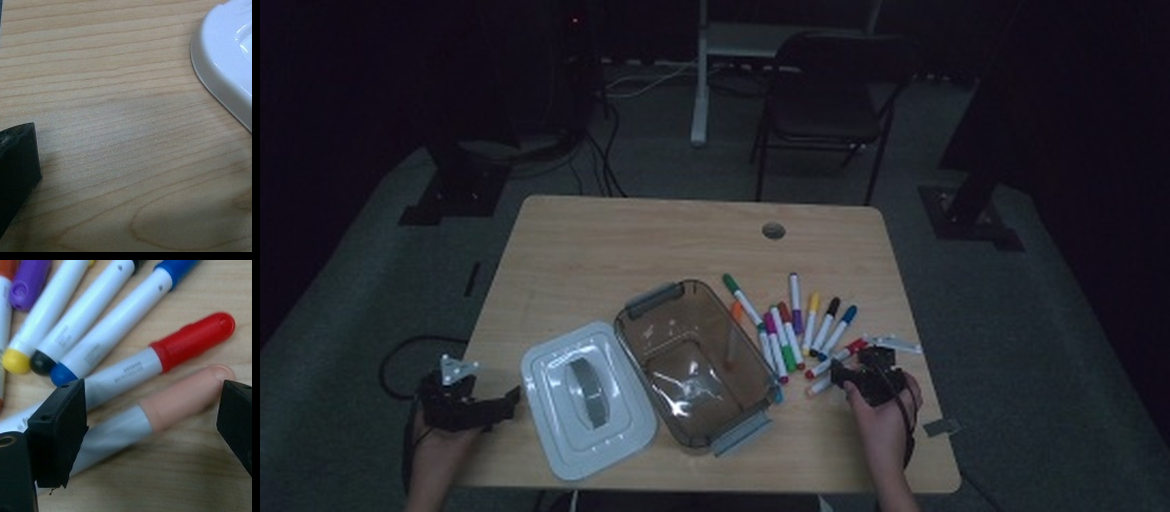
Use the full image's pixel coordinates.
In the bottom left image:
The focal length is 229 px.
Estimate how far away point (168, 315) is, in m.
0.139
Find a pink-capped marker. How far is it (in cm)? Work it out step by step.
Pixel: (170, 404)
Edges: (140, 401), (156, 432)
Apparent size = √((156 - 140)² + (432 - 401)²) = 35 px
Physical size ≈ 1.6 cm
Distance from the camera = focal length × physical size / apparent size = 229 × 1.6 / 35 = 10.5 cm
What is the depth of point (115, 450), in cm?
10.6
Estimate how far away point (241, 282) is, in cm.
14.5
